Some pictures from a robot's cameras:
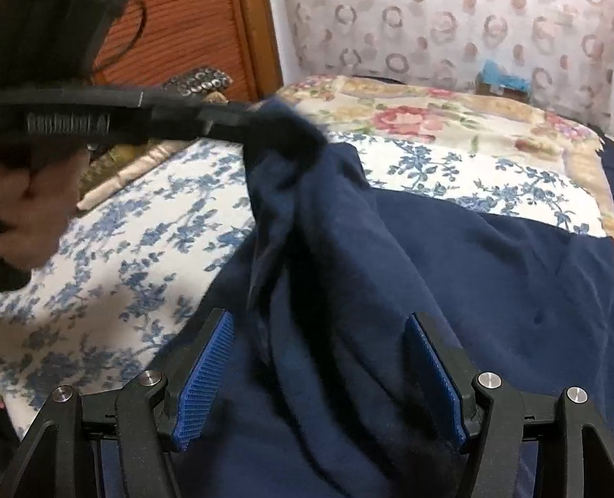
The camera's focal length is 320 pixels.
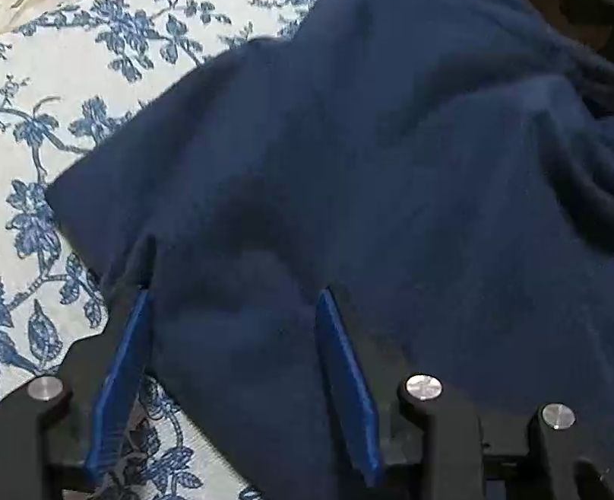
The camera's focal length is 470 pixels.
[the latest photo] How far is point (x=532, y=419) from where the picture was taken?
around 7.9cm
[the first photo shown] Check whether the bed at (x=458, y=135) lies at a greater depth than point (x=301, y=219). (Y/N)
Y
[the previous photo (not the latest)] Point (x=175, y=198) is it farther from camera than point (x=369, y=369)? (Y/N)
Y
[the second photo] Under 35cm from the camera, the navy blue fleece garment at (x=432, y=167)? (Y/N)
Y
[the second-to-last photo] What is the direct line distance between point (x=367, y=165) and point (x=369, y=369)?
around 25.3cm
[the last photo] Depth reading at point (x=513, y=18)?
around 19.2cm
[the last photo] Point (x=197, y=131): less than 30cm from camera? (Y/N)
Y
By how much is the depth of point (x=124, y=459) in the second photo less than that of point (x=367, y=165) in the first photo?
21.3cm
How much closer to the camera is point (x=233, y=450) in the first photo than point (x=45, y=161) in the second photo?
3.1cm
